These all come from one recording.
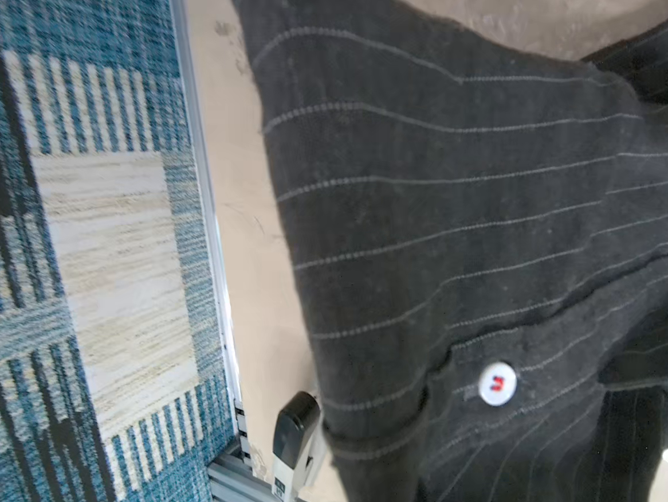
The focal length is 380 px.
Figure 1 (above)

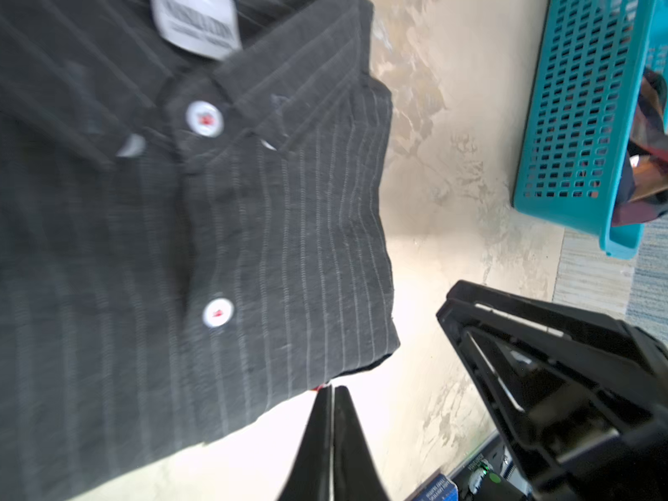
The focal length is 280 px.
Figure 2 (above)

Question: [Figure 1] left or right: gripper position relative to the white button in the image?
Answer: left

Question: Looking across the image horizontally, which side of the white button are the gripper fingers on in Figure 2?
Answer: right

